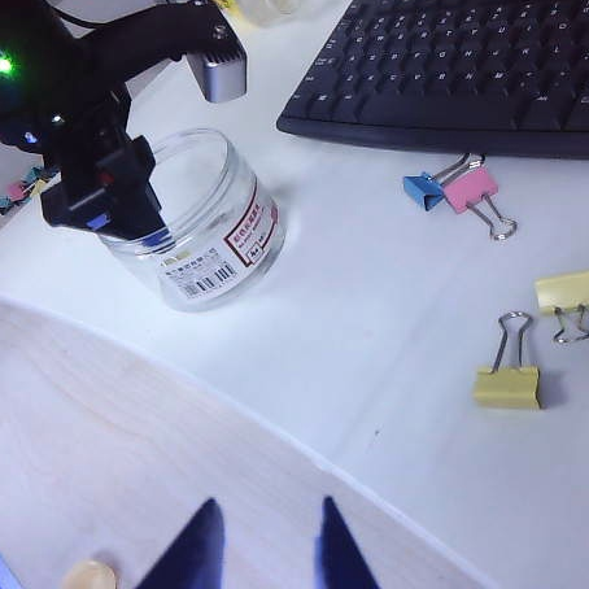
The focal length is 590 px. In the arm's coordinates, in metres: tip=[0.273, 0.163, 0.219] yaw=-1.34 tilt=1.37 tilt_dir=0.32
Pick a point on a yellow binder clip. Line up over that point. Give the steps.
Yellow binder clip: at (510, 387)
Where the gripper would land: below the picture
Offset right in the picture: about 0.032 m
Offset up in the picture: about 0.101 m
Picture right, in the arm's axes = (cos(yaw), sin(yaw)) = (cos(-1.34), sin(-1.34)) = (0.229, -0.973)
Picture up, in the arm's axes = (-sin(yaw), cos(yaw)) = (0.973, 0.229)
Move = offset right * picture right + offset up * picture up = 0.032 * (0.229, -0.973) + 0.101 * (0.973, 0.229) = (0.106, -0.008) m
Target = tip + move = (0.273, 0.163) + (0.106, -0.008) = (0.379, 0.155) m
Distance to move = sqrt(0.106^2 + (-0.008)^2) = 0.106 m
Lined up already (within 0.02 m)? 0.106 >= 0.02, so no
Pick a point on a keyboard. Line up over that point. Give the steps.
Keyboard: at (588, 62)
Where the gripper would land: below the picture
Offset right in the picture: about 0.113 m
Offset up in the picture: about 0.271 m
Picture right, in the arm's axes = (cos(yaw), sin(yaw)) = (cos(-1.34), sin(-1.34)) = (0.229, -0.973)
Picture up, in the arm's axes = (-sin(yaw), cos(yaw)) = (0.973, 0.229)
Move = offset right * picture right + offset up * picture up = 0.113 * (0.229, -0.973) + 0.271 * (0.973, 0.229) = (0.290, -0.048) m
Target = tip + move = (0.273, 0.163) + (0.290, -0.048) = (0.563, 0.115) m
Distance to move = sqrt(0.290^2 + (-0.048)^2) = 0.294 m
Lined up already (within 0.02 m)? 0.294 >= 0.02, so no
